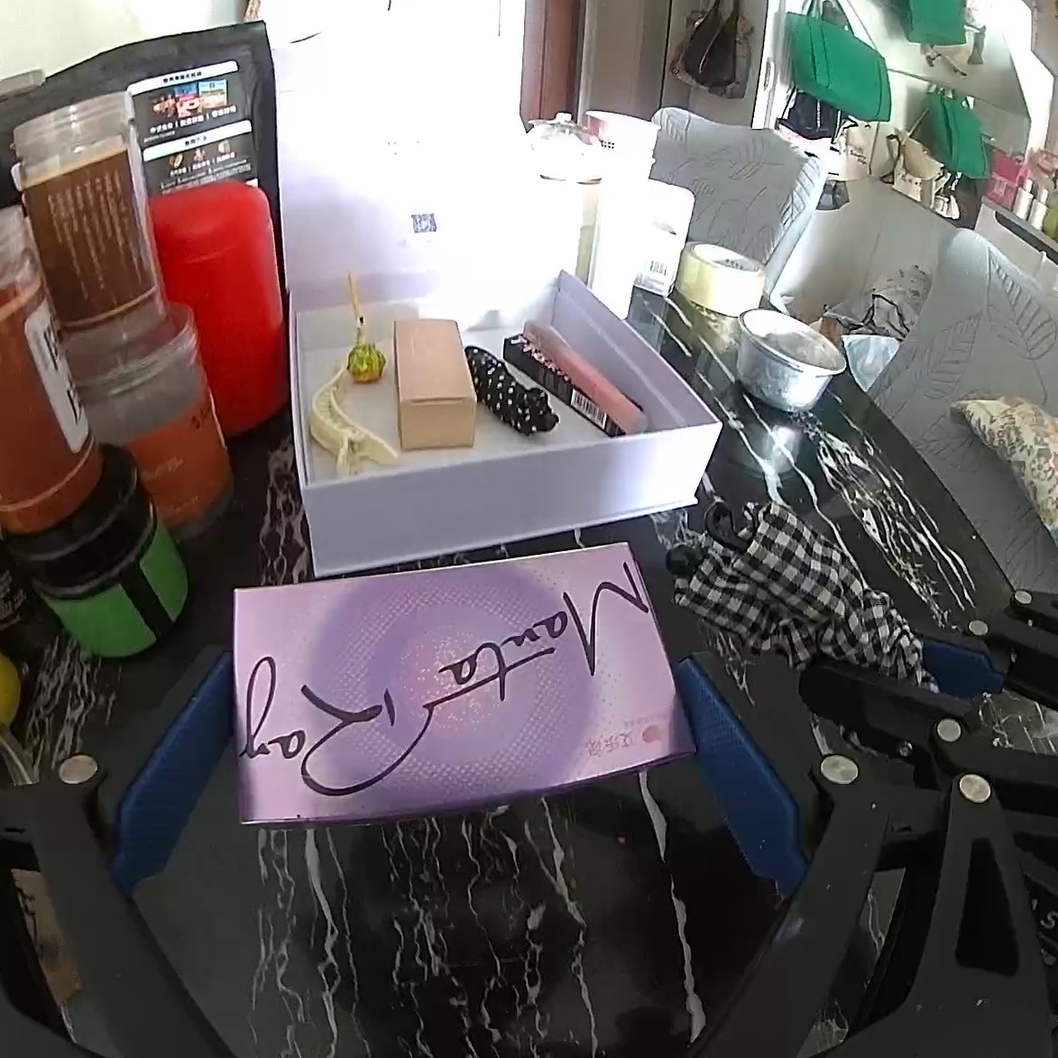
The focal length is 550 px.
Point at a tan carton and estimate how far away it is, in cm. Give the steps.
Location: (434, 396)
Opposite edges: (396, 385), (472, 382)
Span in the image = √((472 − 396)² + (385 − 382)²) = 76 px
Real span ≈ 4.5 cm
Distance = focal length × real span / span in the image = 550 × 4.5 / 76 = 32.6 cm
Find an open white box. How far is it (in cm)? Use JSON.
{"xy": [510, 491], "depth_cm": 26.5}
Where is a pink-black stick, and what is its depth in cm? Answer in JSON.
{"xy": [583, 387], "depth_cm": 34.9}
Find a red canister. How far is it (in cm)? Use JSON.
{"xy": [222, 301], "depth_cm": 28.0}
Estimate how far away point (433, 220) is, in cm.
40.3
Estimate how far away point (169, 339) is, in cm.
22.8
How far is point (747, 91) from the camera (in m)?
1.448
